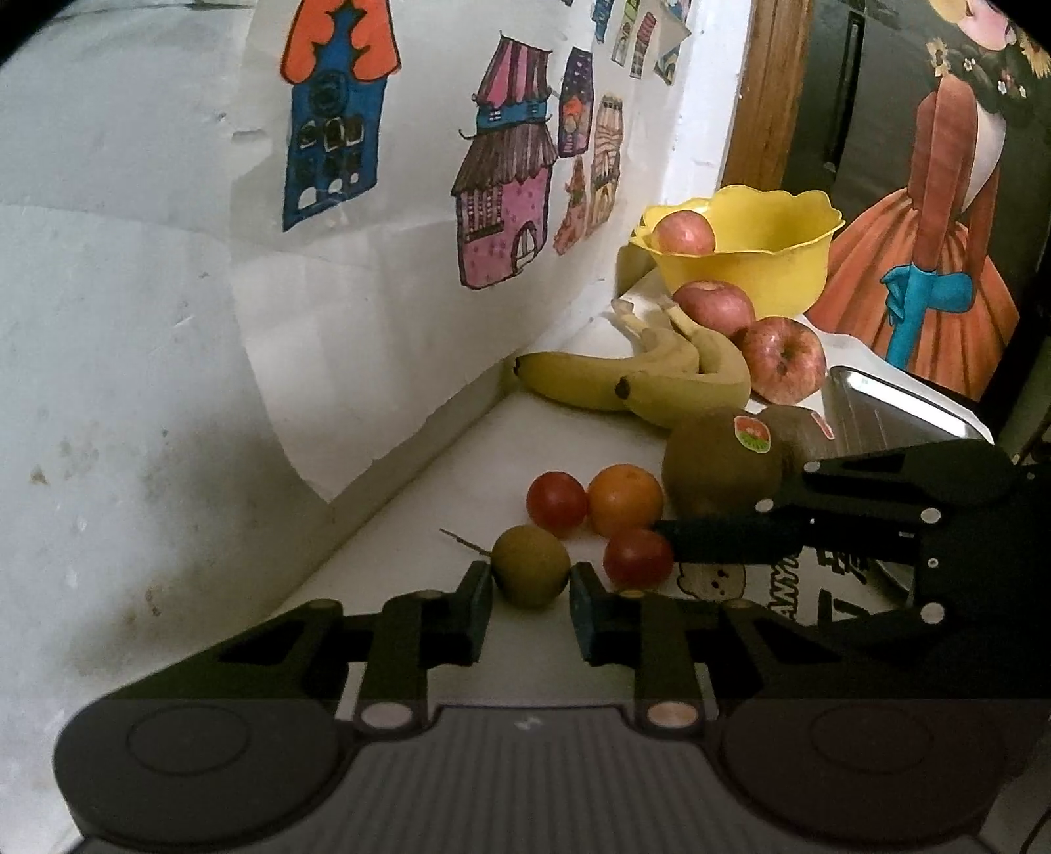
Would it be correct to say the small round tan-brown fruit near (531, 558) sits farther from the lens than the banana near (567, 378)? No
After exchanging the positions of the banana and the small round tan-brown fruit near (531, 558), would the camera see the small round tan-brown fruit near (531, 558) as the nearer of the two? No
